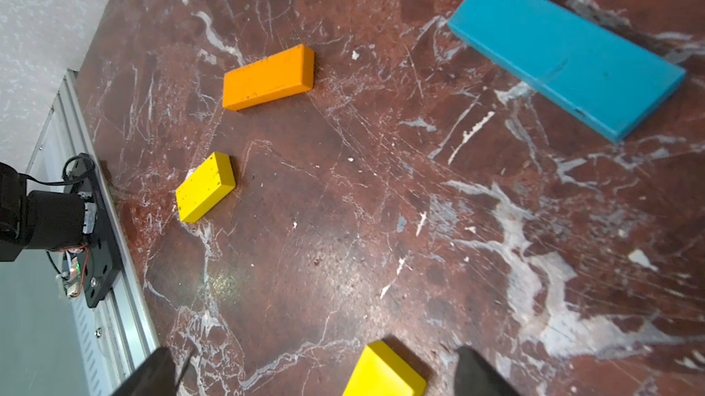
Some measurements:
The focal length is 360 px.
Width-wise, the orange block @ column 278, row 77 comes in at 1.2in.
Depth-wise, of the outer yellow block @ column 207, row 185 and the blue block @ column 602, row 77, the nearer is the blue block.
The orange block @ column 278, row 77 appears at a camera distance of 10.4in.
